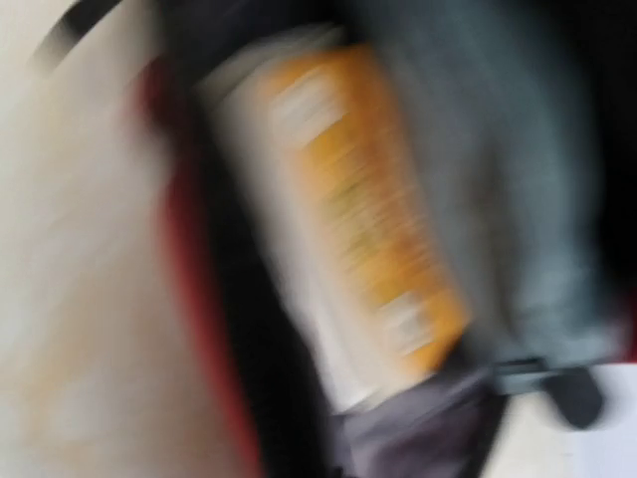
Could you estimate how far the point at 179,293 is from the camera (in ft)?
0.75

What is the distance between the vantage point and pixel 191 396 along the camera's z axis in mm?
224

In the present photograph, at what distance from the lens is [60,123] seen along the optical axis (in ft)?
0.64

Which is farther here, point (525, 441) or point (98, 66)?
point (525, 441)

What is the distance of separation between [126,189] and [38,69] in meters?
0.06

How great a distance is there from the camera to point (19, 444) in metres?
0.17

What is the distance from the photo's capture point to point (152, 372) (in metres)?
0.21

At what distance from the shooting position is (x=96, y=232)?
8.00 inches

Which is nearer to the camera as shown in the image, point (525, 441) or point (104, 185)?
point (104, 185)

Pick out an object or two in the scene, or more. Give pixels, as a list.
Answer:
- orange-and-white pack [348,228]
- pouch [528,178]

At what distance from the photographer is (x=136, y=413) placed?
0.20m

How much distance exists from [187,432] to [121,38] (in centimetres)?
18.5

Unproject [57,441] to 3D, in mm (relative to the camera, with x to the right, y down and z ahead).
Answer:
(-100, 79, 178)

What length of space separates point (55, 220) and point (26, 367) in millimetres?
59

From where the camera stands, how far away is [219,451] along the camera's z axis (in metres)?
0.23

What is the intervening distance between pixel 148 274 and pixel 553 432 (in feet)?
1.80

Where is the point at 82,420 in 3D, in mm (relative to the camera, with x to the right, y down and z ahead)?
(-92, 72, 186)
